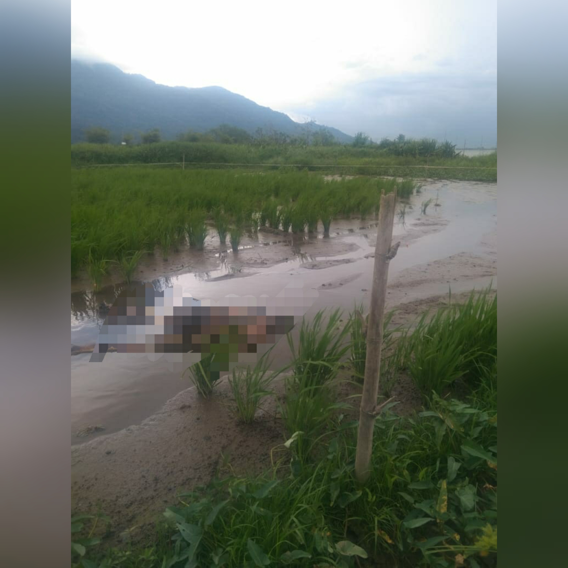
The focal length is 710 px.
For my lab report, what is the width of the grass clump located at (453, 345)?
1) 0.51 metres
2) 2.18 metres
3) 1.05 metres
1
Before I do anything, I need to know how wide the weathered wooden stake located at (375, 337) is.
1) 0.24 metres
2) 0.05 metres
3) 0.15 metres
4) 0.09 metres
2
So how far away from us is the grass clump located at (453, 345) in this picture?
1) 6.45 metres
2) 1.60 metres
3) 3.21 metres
3
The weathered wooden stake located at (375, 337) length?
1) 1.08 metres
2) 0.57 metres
1
